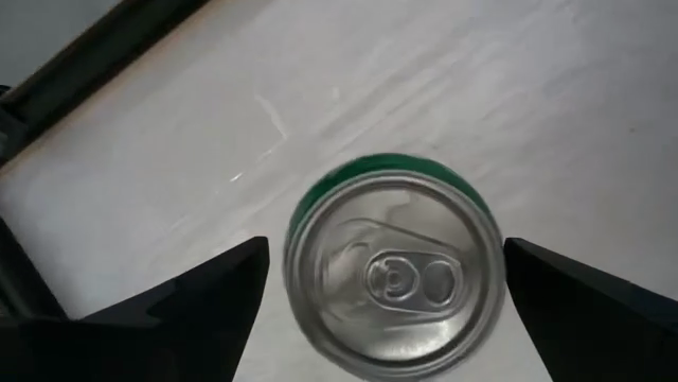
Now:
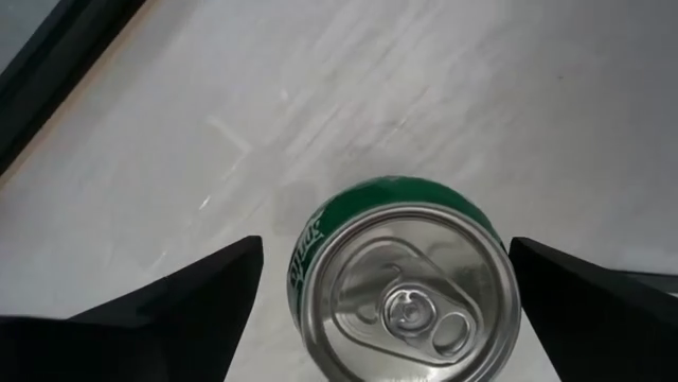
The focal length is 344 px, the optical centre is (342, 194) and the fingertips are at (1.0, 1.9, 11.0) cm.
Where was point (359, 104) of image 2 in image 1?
[410, 115]
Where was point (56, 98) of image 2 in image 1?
[126, 59]
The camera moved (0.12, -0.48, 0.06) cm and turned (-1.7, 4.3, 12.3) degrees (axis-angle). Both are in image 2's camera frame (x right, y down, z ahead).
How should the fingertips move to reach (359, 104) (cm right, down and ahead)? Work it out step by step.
Same point in image 1: (410, 115)
Lens distortion: small
Without the rotation = (410, 115) rotated by (1.7, -4.3, -12.3) degrees = (365, 95)
Disparity in y = 95 - 104 = -9 px, too small to triangulate
Estimated depth ~ 20.1 cm
Right of the camera = (x - centre x) * depth / focal length = (359 - 342) * 20.1 / 344 = 1.0 cm
Down from the camera = (y - centre y) * depth / focal length = (104 - 194) * 20.1 / 344 = -5.3 cm
Offset = (right, down, depth) - fingertips = (1.0, -5.3, 20.1) - (1.0, 1.9, 11.0) = (0.0, -7.2, 9.1) cm
Between the fingers? no
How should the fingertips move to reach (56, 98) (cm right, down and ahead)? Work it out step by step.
Same point in image 1: (126, 59)
Lens distortion: small
Without the rotation = (126, 59) rotated by (1.7, -4.3, -12.3) degrees = (59, 95)
Disparity in x = 59 - 56 = 3 px, too small to triangulate
Estimated depth ~ 19.8 cm
Right of the camera ~ -16.7 cm
Down from the camera ~ -5.6 cm
Offset = (right, down, depth) - fingertips = (-16.7, -5.6, 19.8) - (1.0, 1.9, 11.0) = (-17.7, -7.5, 8.8) cm
Between the fingers? no
